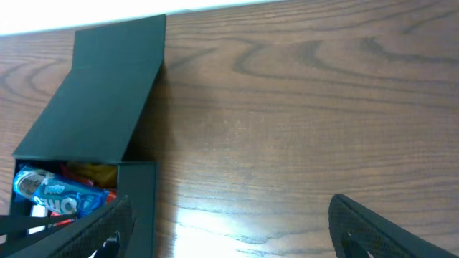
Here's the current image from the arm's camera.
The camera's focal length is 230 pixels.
- If you want to line up with the blue packet, is it a left or a right move?
- Left
- What's the distance between the gripper's fingertips and the lid at column 82, row 130, in centimetres?
- Around 32.1 centimetres
- How far forward must the end effector still travel before its fingertips come level with the blue packet, in centimetres?
- Around 15.2 centimetres
